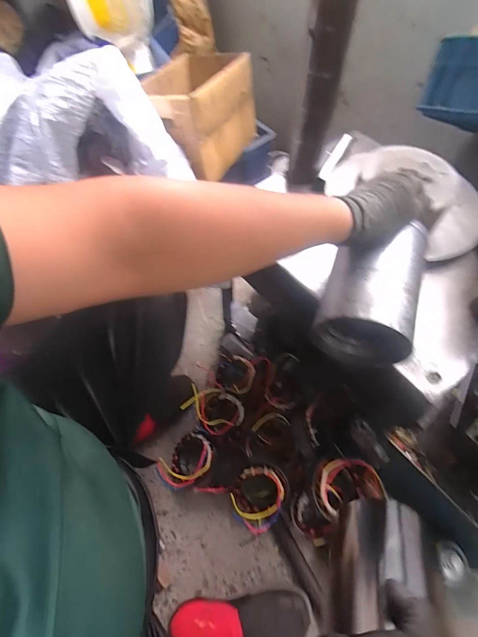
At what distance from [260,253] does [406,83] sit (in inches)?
40.88

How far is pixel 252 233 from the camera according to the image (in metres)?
0.308

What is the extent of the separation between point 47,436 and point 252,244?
253 millimetres

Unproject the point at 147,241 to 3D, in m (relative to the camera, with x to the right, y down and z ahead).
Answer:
(-0.068, -0.058, 0.252)

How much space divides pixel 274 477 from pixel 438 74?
84.8cm

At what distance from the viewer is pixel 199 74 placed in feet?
2.789

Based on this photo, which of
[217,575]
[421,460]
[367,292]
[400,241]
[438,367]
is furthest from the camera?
[217,575]

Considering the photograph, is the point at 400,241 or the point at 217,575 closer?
the point at 400,241

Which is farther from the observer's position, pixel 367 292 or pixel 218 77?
pixel 218 77

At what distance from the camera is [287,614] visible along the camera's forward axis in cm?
61.0

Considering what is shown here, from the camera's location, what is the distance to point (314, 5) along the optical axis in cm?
43.7

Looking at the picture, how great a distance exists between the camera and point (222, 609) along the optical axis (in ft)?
1.998

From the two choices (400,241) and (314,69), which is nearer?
(400,241)

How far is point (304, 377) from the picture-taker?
2.737 ft

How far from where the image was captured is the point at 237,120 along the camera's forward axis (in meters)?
0.895

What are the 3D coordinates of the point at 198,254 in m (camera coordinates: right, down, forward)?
(-0.035, -0.056, 0.289)

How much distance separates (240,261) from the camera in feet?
1.081

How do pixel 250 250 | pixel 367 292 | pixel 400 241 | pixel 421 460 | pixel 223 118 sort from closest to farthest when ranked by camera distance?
pixel 250 250, pixel 367 292, pixel 400 241, pixel 421 460, pixel 223 118

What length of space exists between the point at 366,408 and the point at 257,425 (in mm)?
247

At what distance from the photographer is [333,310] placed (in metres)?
0.386

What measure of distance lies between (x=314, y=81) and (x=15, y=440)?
567mm

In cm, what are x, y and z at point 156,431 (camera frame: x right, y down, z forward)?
(-20.5, 28.0, 82.8)

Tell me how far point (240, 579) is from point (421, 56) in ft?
4.588
